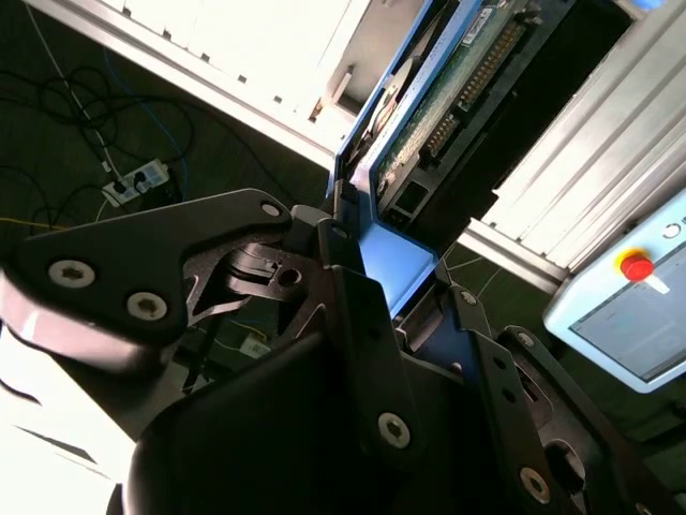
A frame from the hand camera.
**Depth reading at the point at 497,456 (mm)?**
75 mm

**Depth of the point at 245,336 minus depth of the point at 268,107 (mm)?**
1250 mm

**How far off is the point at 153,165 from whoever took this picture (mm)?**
1337 mm

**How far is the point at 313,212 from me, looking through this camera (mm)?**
131 mm

